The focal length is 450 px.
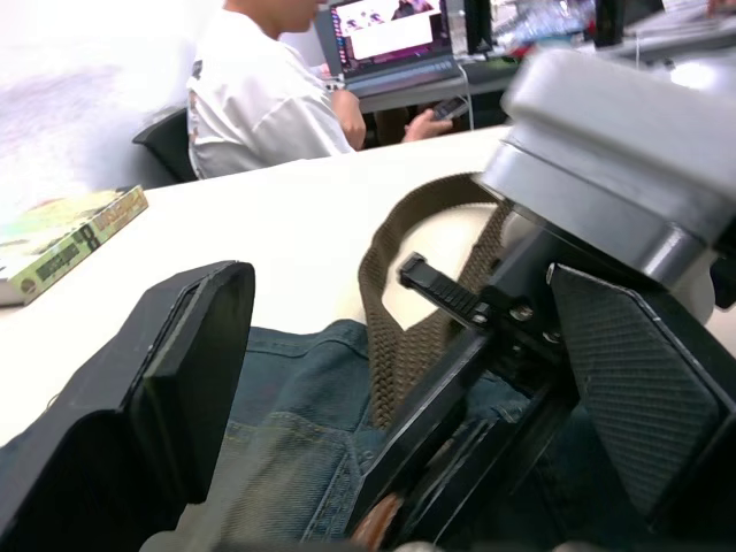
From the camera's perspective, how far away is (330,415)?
0.23m

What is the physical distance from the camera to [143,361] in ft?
0.20

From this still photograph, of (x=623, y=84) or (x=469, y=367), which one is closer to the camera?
(x=623, y=84)

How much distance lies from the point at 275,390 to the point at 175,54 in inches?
39.64

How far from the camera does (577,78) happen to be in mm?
90

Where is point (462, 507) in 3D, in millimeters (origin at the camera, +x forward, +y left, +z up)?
(109, -23, -56)

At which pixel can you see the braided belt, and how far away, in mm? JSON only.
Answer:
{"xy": [397, 346], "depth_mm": 259}

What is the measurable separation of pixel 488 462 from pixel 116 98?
0.96m

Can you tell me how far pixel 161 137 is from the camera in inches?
33.07

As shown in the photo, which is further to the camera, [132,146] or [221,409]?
[132,146]

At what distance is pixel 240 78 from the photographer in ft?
2.69

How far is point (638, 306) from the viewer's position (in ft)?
0.24

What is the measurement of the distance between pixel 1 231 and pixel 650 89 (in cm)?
72.6

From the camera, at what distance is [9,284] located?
45.1 cm

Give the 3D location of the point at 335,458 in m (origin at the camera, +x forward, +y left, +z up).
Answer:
(0.209, 0.015, -0.084)

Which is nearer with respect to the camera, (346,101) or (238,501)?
(238,501)

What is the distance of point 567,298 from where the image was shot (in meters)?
0.09

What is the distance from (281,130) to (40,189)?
39.0 cm
